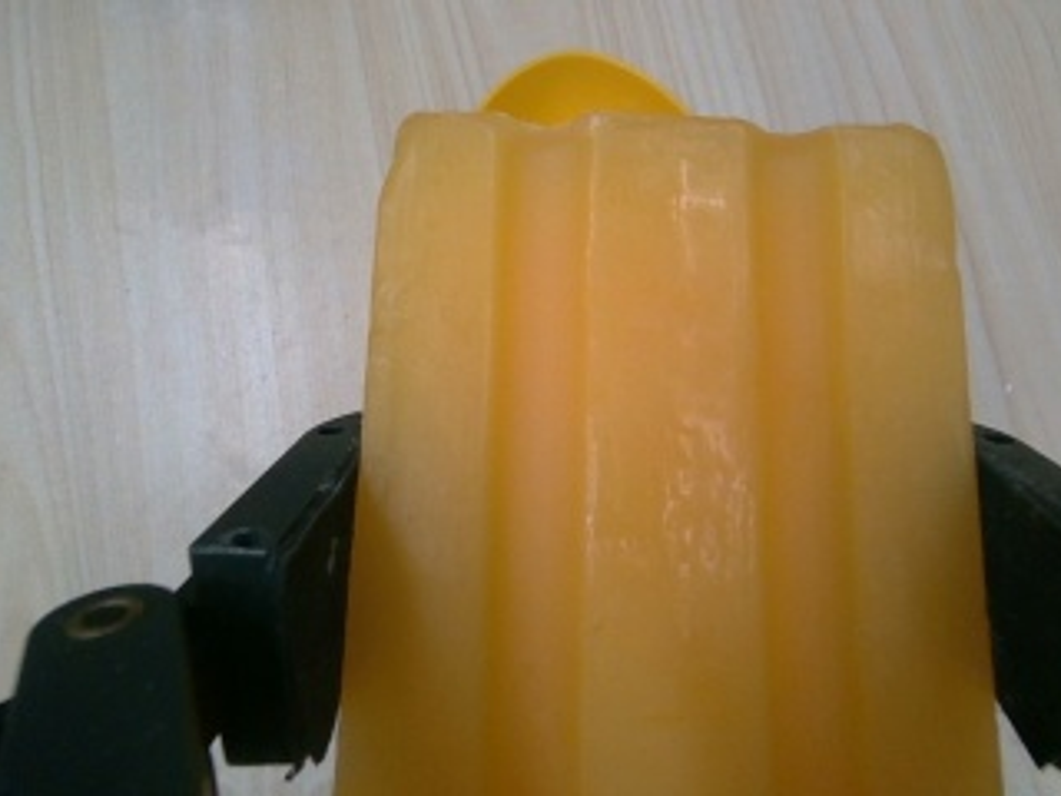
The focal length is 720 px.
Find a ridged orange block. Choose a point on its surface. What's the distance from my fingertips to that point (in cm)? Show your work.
Where the fingertips would meet: at (636, 439), depth ≈ 11.2 cm
Ridged orange block: at (671, 601), depth ≈ 7.3 cm
Forward = object depth - fingertip depth = 7.3 - 11.2 = -3.9 cm
Right of the fingertips ≈ 0.1 cm
Down from the fingertips ≈ 1.4 cm
Straight-line distance = √(forward² + right² + down²) = √((-3.9)² + 0.1² + 1.4²) = 4.1 cm
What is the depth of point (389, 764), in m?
0.073
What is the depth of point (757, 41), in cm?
25.0
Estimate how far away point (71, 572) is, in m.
0.203
